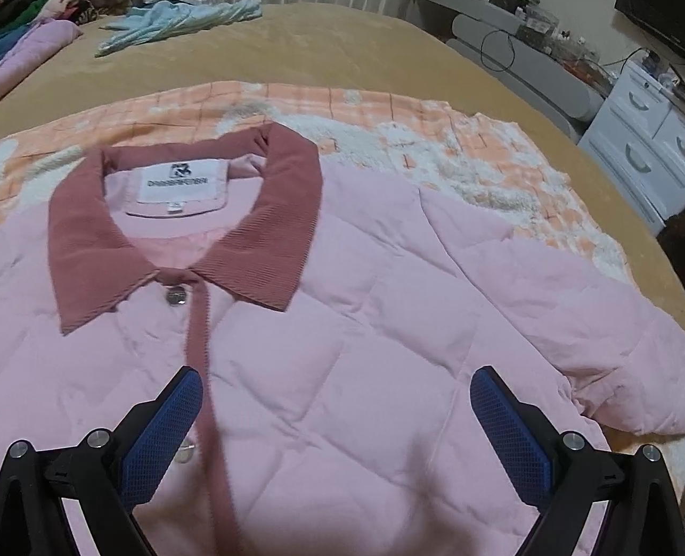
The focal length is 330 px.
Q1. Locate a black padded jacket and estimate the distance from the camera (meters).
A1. There isn't a black padded jacket in this view.

